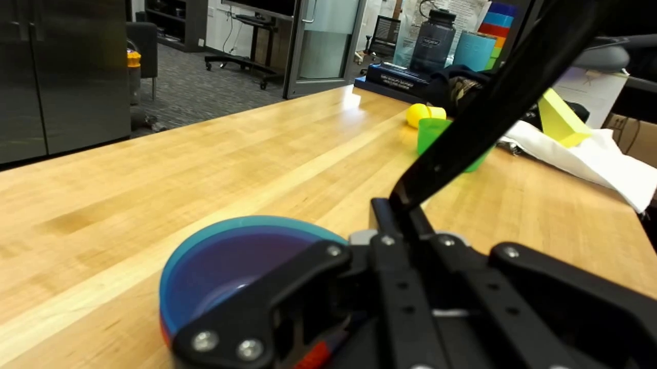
Q: Does the spot at pixel <481, 19> appear deeper in the image than the spot at pixel <189, 106>? True or false?
A: false
Q: How much extra distance from the camera does the spot at pixel <155, 42> have compared with the spot at pixel <88, 221>, in cm? A rough figure will do.
A: 272
Q: Estimate how far from the lens the spot at pixel <618, 183> is. Give it in cm. A rough figure will do.
A: 62
Q: What's the distance from my viewpoint to the spot at pixel <398, 303>, in cm? A rough figure will do.
A: 9
Q: What's the spatial distance between the spot at pixel <481, 19> and the spot at pixel <88, 221>, in cm? A rough figure will do.
A: 102
